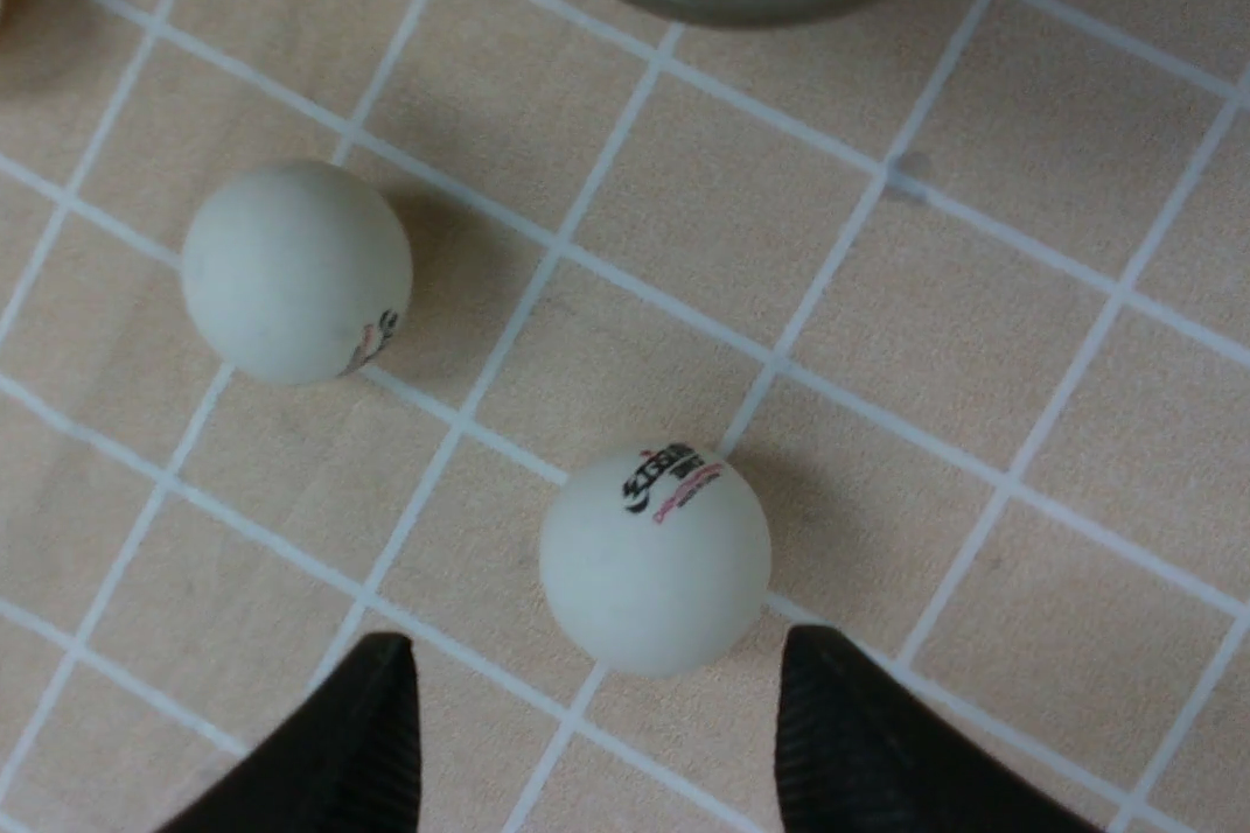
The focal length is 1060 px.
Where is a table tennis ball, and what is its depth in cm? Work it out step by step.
Location: (653, 531)
Edge pixels: (545, 592), (767, 527)
Size in pixels = sqrt((767 - 545)**2 + (592 - 527)**2) = 231 px
True size ~ 3.8 cm
Depth = focal length * true size / size in pixels = 1060 * 3.8 / 231 = 17.4 cm
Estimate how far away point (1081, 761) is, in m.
0.194
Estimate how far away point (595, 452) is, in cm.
20.5
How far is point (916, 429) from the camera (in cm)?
19.7
